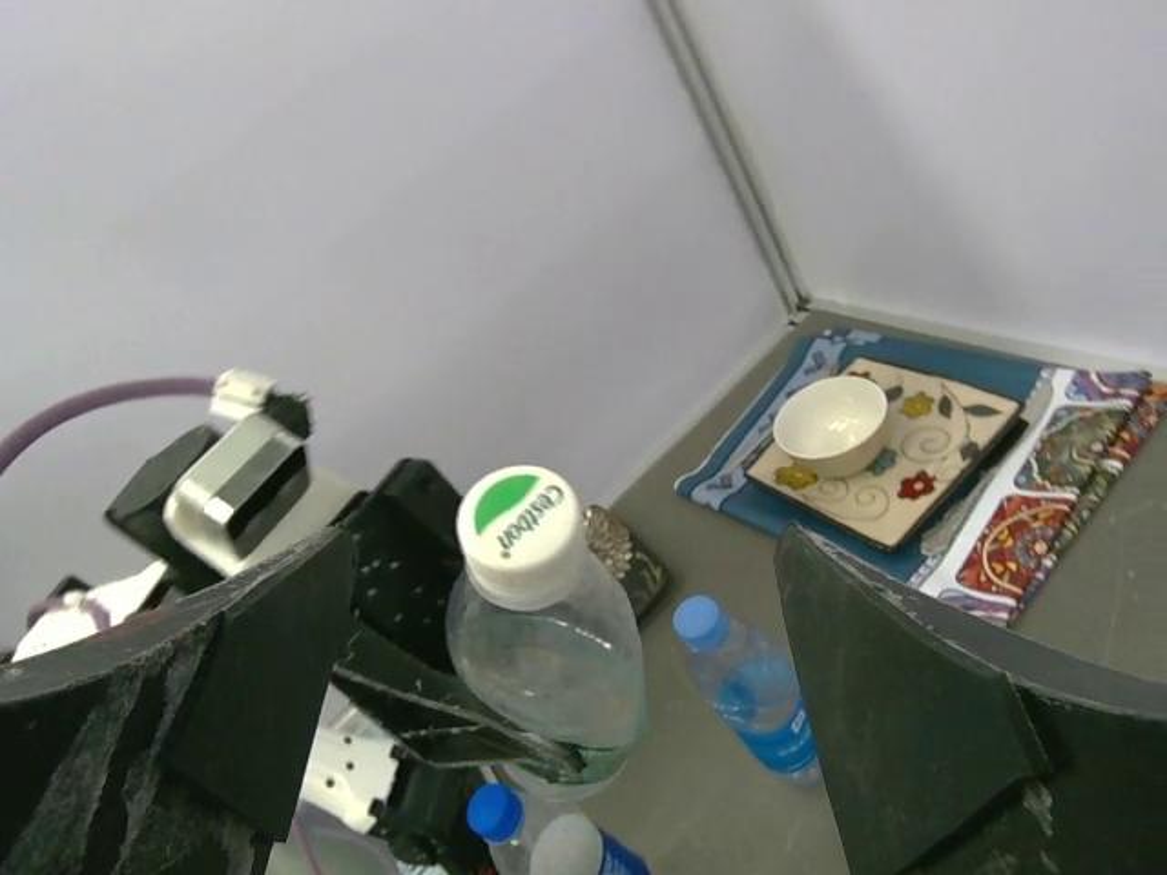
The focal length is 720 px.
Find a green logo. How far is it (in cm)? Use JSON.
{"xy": [507, 493], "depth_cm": 18.3}
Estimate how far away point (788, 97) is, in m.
0.807
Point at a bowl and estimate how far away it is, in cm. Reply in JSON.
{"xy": [832, 427], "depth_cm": 77.3}
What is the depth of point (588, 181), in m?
0.854
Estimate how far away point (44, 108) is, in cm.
59.4
